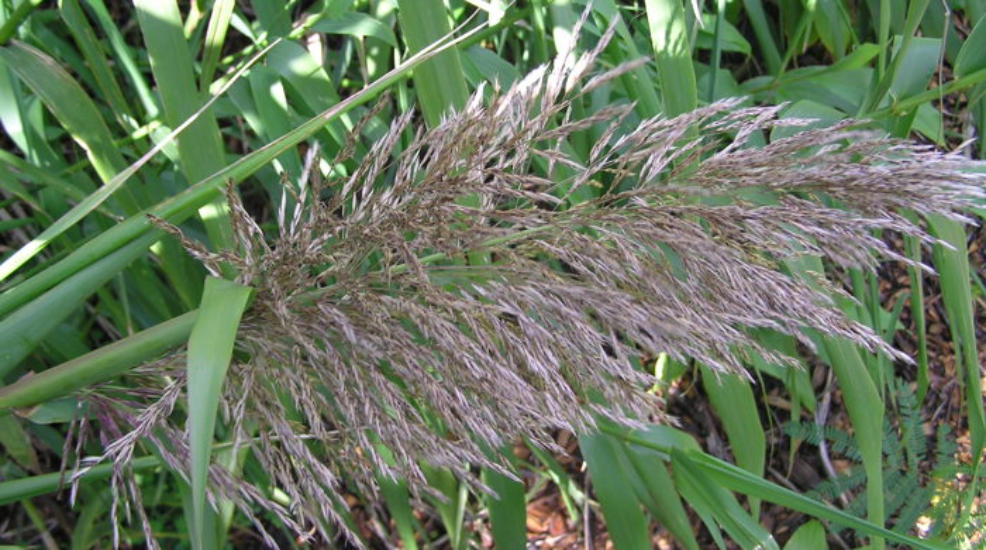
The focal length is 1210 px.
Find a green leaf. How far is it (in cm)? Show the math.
Position in the image: (738, 420)
Edges: (704, 365), (758, 515)
Apparent span = sqrt((758 - 704)**2 + (515 - 365)**2) = 159 px
True span ~ 7.0 cm
Distance = focal length * true span / apparent span = 1210 * 7.0 / 159 = 53.3 cm
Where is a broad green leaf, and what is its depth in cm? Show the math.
Position in the image: (959, 320)
Edges: (945, 219), (976, 461)
Apparent span = sqrt((976 - 945)**2 + (461 - 219)**2) = 244 px
True span ~ 10.2 cm
Distance = focal length * true span / apparent span = 1210 * 10.2 / 244 = 50.6 cm
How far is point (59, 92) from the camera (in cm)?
48.4
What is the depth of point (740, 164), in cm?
40.2
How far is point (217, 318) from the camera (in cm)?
37.0
